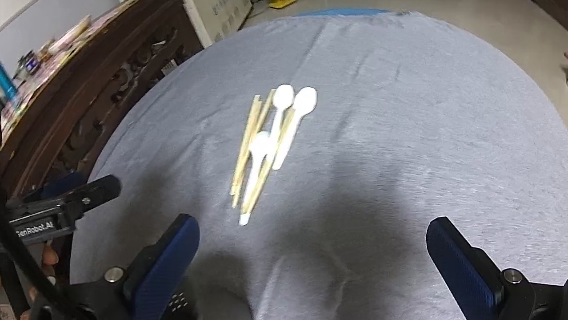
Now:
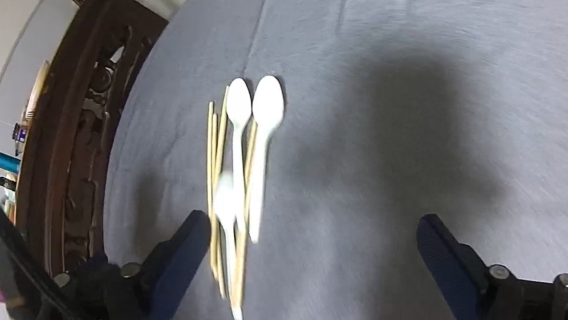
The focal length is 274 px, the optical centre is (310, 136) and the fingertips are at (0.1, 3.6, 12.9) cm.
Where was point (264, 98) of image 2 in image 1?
[303, 97]
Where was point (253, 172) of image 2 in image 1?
[286, 132]
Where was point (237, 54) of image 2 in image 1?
[283, 74]
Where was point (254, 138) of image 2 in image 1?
[290, 116]
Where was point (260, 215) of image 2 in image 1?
[285, 156]
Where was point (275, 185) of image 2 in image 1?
[299, 143]
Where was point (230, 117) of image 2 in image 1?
[274, 104]
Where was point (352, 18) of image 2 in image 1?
[364, 74]
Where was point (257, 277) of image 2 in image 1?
[271, 191]
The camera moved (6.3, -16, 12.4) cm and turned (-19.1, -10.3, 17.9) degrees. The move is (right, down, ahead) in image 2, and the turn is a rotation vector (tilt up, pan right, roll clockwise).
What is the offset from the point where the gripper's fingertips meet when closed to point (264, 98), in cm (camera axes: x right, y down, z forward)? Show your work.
In image 1: (303, 97)
Lens distortion: small
With the camera's turn undone = (303, 97) rotated by (19.1, 10.3, -17.9) degrees = (326, -8)
Disparity in y = -8 − 98 = -106 px
Pixels from centre = -8 − 136 = -144 px
Depth = (focal length × move down − pixels from centre × move ahead) / disparity = (274 × (-16) − (-144) × 12.4) / (-106) = (-4384 − (-1785.6)) / (-106) = -2598.4 / (-106) = 24.5 cm
Right of the camera ≈ -4.2 cm
Down from the camera ≈ -3.5 cm
From the fingertips = (right, down, depth) − fingertips = (-4.2, -3.5, 24.5) − (0.1, 3.6, 12.9) = (-4.3, -7.1, 11.6) cm
Would closing now pinch that exact spot? no
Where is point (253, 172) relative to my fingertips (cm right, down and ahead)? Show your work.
In image 1: (286, 132)
Lens distortion: small
With the camera's turn undone = (286, 132) rotated by (19.1, 10.3, -17.9) degrees = (320, 38)
Disparity in y = 38 − 172 = -134 px
Pixels from centre = 38 − 136 = -98 px
Depth = (focal length × move down − pixels from centre × move ahead) / disparity = (274 × (-16) − (-98) × 12.4) / (-134) = (-4384 − (-1215.2)) / (-134) = -3168.8 / (-134) = 23.6 cm
Right of the camera = (x − centre x) × depth / focal length = (253 − 310) × 23.6 / 274 = -4.9 cm
Down from the camera = (y − centre y) × depth / focal length = (172 − 136) × 23.6 / 274 = 3.1 cm
From the fingertips = (right, down, depth) − fingertips = (-4.9, 3.1, 23.6) − (0.1, 3.6, 12.9) = (-5.0, -0.5, 10.7) cm
Would closing now pinch that exact spot? no
